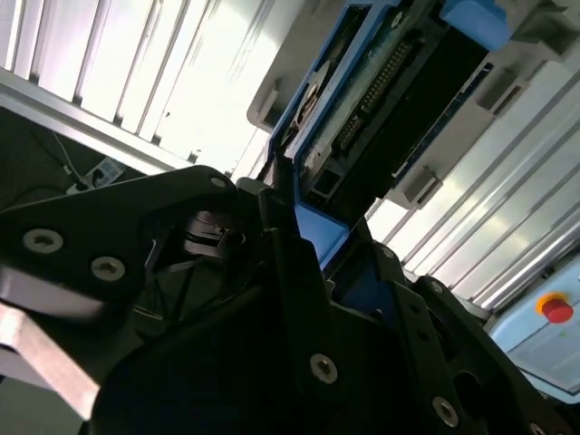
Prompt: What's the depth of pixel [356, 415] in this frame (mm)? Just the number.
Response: 66

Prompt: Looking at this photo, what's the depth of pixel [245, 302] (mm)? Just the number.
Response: 80

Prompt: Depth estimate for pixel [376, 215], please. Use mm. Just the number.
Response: 410

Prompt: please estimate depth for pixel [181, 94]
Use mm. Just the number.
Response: 341

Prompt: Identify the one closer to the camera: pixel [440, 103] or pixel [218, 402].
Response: pixel [218, 402]

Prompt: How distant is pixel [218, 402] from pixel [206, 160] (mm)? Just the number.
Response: 337

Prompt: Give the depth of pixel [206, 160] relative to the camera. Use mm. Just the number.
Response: 375

